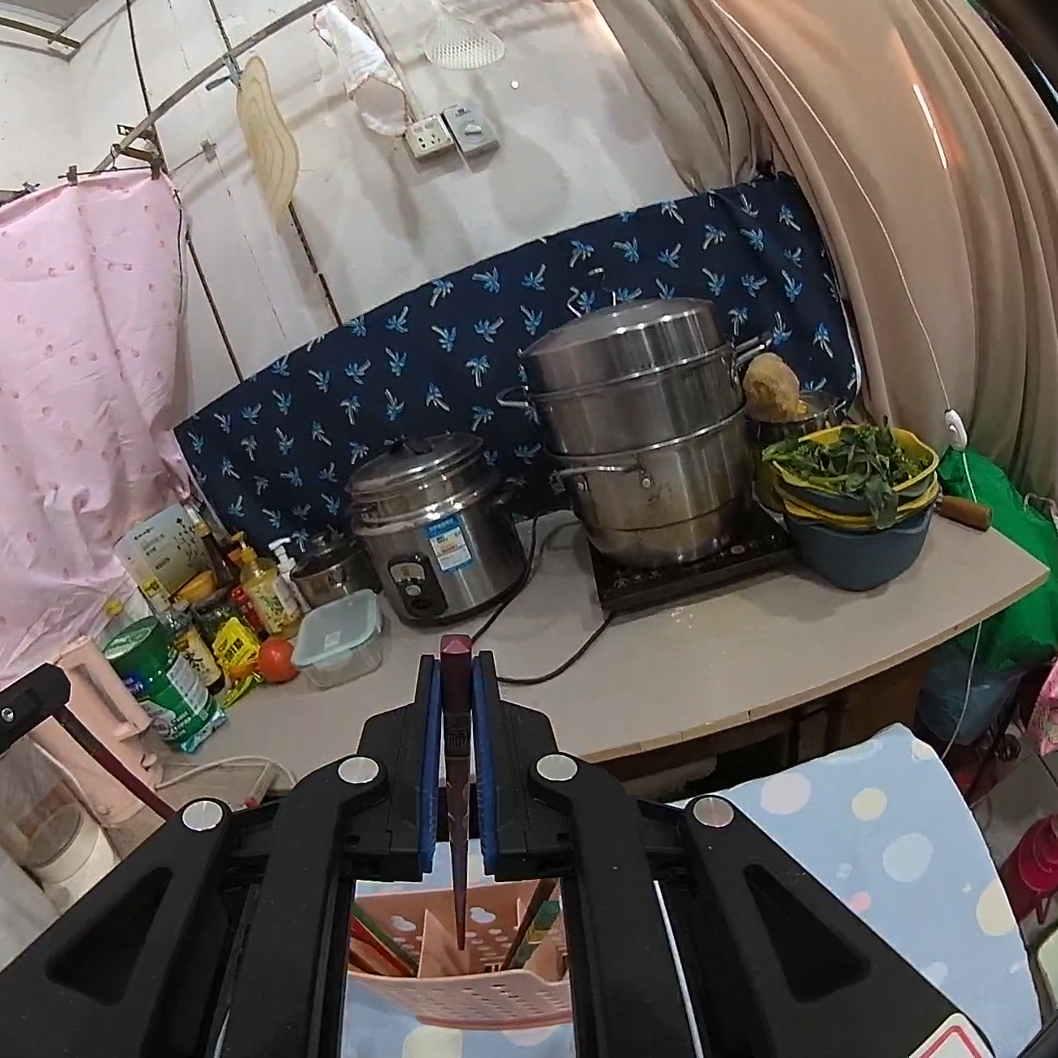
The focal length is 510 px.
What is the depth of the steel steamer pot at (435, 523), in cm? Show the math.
Real size ≈ 23.5 cm
Edge pixels: (372, 560), (506, 491)
Size in pixels = √((506 - 372)² + (560 - 491)²) = 151 px
Depth = focal length × real size / size in pixels = 510 × 23.5 / 151 = 79.4 cm
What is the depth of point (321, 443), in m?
1.026
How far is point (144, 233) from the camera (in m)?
0.833
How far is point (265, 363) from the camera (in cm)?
106.5
